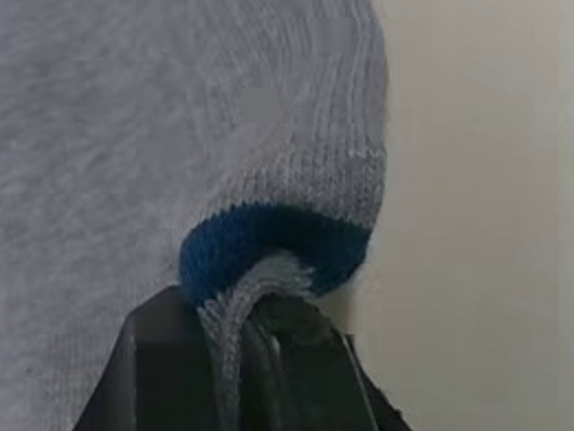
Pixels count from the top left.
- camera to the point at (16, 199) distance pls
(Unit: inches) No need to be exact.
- Its depth is about 6 in.
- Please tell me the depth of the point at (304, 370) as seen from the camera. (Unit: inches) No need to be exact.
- That's 3 in.
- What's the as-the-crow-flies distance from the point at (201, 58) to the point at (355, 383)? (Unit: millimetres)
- They're about 79 mm apart.
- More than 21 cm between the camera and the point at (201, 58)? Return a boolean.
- false
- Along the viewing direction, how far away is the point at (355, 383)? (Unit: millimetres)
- It's about 74 mm away.
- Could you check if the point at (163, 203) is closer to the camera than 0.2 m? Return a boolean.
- true
